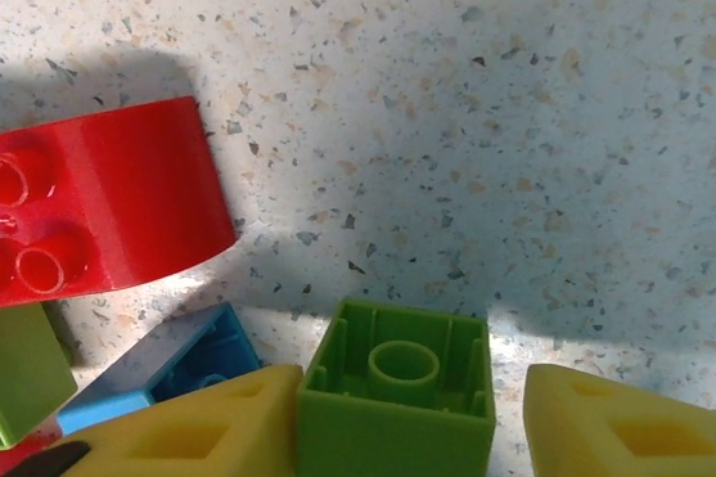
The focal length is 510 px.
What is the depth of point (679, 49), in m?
0.087
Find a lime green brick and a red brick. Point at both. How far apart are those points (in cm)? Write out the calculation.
Lime green brick: pixel (399, 422), depth ≈ 7.7 cm
Red brick: pixel (109, 197), depth ≈ 8.9 cm
Gap in the image plane ≈ 6.2 cm
Depth gap = 8.9 - 7.7 = 1.2 cm
Straight-line distance = √(gap in the image plane² + depth gap²) = √(6.2² + 1.2²) = 6.3 cm
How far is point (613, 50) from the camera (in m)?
0.089
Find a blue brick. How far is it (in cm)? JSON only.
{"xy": [187, 364], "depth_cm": 10.1}
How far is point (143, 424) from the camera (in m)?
0.067
